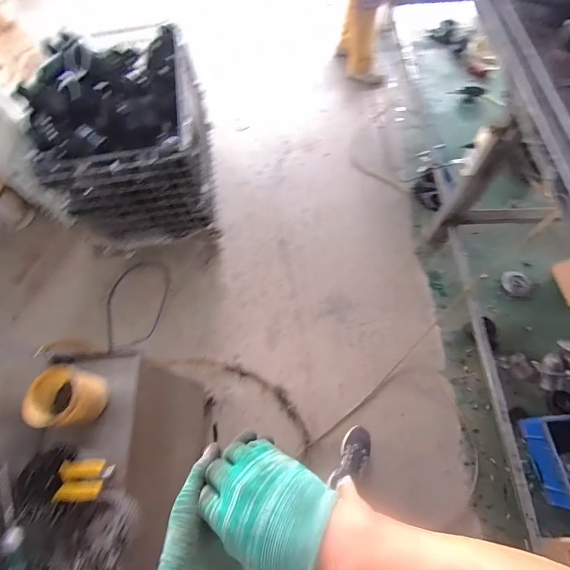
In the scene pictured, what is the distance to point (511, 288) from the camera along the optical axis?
151.7cm

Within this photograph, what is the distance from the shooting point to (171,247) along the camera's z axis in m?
1.647

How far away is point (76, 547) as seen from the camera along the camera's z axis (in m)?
0.603

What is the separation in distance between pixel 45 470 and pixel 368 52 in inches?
102.78

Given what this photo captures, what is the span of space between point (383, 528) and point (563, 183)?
905 mm

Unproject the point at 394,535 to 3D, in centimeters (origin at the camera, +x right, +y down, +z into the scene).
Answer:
(9.0, 20.4, 26.2)

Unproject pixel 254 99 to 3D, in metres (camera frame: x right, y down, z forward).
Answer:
(-0.210, -1.292, 2.226)

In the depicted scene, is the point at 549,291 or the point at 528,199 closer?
the point at 549,291

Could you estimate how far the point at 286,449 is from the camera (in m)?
1.284

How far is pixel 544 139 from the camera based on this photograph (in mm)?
840

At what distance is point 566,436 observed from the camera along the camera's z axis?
1.132 meters

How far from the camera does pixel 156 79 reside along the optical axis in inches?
56.39

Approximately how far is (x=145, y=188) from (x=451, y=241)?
4.489 feet

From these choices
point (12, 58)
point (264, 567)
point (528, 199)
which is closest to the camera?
point (264, 567)

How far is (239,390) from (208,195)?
865 millimetres

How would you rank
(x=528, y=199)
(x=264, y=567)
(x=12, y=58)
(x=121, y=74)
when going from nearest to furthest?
(x=264, y=567), (x=121, y=74), (x=528, y=199), (x=12, y=58)

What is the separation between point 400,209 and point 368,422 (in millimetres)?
1126

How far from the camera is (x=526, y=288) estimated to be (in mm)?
1494

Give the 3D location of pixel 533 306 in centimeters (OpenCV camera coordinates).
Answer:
(114.8, 10.1, 148.1)

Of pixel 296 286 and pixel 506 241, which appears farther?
pixel 506 241

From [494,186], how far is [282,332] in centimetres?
145.3

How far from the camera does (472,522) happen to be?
115.8cm

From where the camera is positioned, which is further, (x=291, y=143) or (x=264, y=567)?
(x=291, y=143)
